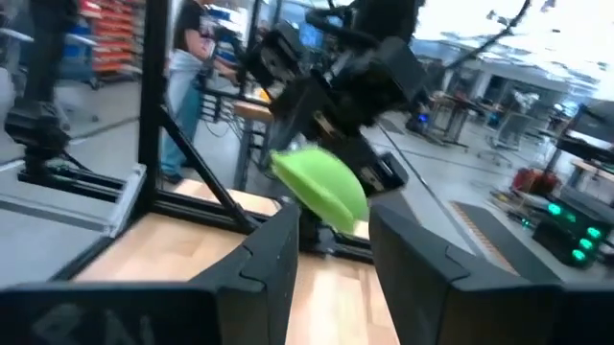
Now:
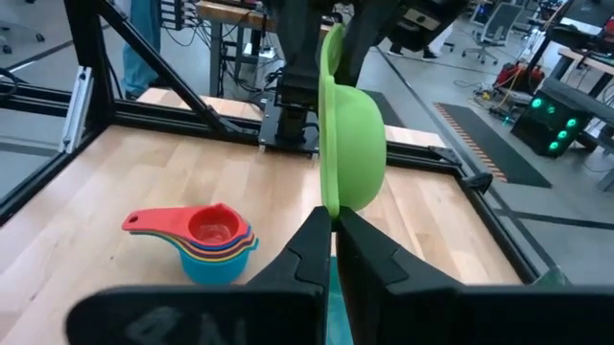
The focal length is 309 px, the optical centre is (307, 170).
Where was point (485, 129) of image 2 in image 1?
[504, 233]
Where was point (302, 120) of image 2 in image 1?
[318, 222]
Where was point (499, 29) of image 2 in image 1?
[511, 135]
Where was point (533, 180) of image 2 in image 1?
hidden
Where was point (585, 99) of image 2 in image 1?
[605, 209]
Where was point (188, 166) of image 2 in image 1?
[212, 257]
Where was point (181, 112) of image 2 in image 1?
[212, 205]
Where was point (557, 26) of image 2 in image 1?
[567, 138]
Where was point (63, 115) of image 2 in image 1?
[112, 201]
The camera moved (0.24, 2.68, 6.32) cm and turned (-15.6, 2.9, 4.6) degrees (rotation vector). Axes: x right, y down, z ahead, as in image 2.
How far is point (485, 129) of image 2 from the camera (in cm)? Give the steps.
Same point in image 1: (504, 233)
Lens distortion: small
Corrected for the turn = (504, 233) rotated by (15.6, -2.9, -4.6) degrees = (482, 133)
Shift in y = 133 - 129 = 4 px, too small to triangulate
Depth ≈ 309.9 cm
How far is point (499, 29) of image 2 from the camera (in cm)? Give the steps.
Same point in image 1: (511, 135)
Lens distortion: small
Corrected for the turn = (511, 135) rotated by (15.6, -2.9, -4.6) degrees = (497, 31)
Shift in x = 497 - 499 = -2 px, too small to triangulate
Depth ≈ 500.5 cm
